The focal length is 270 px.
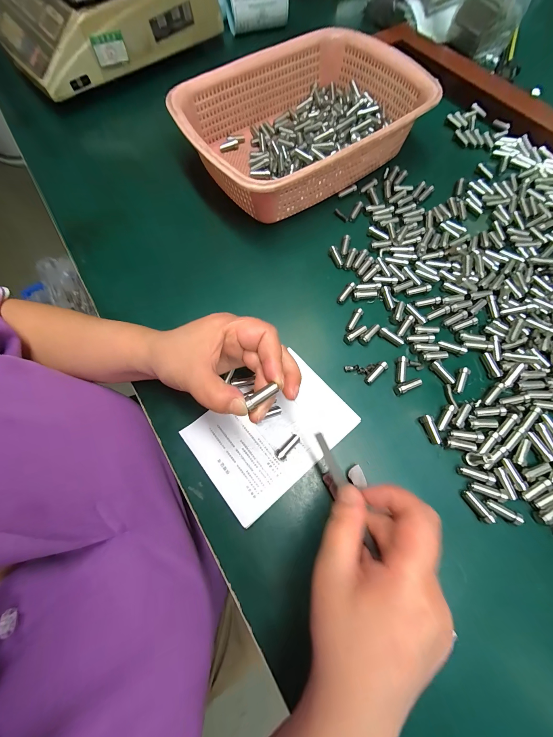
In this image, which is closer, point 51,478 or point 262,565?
point 51,478

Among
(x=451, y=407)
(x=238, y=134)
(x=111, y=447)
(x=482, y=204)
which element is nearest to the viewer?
(x=111, y=447)

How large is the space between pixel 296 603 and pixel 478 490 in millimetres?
179

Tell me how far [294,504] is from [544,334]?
0.31 m

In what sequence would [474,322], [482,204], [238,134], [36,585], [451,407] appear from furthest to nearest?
1. [238,134]
2. [482,204]
3. [474,322]
4. [451,407]
5. [36,585]

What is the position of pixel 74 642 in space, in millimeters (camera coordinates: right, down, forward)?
(-110, 149, 145)

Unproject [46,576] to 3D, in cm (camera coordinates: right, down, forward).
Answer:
(-13.1, 11.9, 15.3)

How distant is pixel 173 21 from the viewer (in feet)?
1.41

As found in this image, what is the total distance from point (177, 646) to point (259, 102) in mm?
613

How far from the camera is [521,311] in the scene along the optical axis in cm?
28.1

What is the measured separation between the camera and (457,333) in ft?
0.94

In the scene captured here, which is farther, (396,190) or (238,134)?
(238,134)

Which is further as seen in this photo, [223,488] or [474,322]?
[474,322]

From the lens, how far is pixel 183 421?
0.842 ft

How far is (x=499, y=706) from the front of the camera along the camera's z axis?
25.6 cm

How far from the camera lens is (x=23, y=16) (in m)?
0.43

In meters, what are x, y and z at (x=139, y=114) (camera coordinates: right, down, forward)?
(-0.243, -0.451, 0.476)

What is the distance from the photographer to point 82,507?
0.18 meters

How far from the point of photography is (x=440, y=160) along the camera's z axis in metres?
0.38

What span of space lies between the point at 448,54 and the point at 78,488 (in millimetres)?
847

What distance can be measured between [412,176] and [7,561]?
0.53 metres

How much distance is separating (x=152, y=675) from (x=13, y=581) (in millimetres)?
100

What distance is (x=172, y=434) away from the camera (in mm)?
254
